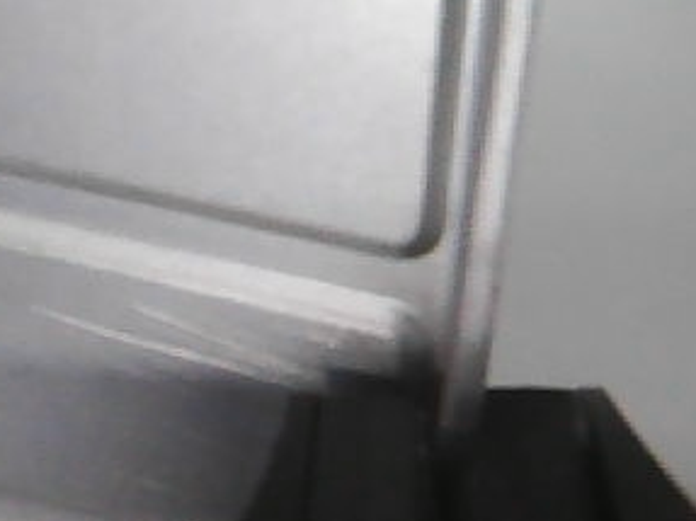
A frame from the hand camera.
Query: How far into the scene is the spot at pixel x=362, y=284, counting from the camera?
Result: approximately 12.2 cm
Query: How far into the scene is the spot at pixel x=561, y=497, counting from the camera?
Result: approximately 9.7 cm
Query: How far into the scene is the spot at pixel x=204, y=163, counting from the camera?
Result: approximately 12.3 cm
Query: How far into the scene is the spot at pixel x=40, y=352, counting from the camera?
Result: approximately 13.2 cm
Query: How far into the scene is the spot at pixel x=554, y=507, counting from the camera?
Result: approximately 9.6 cm
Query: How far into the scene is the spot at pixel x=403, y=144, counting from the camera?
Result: approximately 11.9 cm
